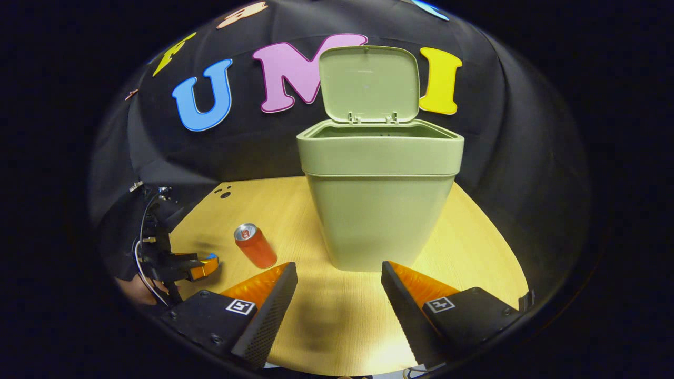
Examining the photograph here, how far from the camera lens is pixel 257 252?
304 millimetres

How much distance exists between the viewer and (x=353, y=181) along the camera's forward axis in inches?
7.23

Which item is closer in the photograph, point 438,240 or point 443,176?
point 443,176

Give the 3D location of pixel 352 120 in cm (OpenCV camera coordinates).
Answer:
(3.1, -17.2, 31.4)

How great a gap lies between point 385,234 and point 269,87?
55.4 cm

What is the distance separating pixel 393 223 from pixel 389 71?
319 mm

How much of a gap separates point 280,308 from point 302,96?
554 mm

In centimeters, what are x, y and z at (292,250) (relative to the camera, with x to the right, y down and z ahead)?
(-11.2, 15.9, 38.9)

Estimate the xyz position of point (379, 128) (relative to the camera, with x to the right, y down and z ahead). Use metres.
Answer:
(0.085, -0.152, 0.309)

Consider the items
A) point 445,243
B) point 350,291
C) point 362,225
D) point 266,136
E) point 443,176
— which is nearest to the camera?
point 443,176

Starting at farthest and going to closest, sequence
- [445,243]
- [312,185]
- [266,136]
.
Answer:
[266,136] > [445,243] > [312,185]

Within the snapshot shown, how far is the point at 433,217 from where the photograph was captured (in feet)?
0.666

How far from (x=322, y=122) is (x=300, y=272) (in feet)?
1.177

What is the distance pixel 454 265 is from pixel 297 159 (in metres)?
0.648

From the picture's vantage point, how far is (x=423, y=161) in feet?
0.508

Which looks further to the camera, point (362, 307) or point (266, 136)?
point (266, 136)

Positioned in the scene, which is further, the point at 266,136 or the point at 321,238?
the point at 266,136

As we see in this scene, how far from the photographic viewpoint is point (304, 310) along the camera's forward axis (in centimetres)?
24.6

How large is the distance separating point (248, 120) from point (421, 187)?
0.588m

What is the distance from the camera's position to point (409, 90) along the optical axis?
25.1 centimetres

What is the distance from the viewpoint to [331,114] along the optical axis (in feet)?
1.024

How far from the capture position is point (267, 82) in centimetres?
37.8

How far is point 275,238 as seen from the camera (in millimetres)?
428
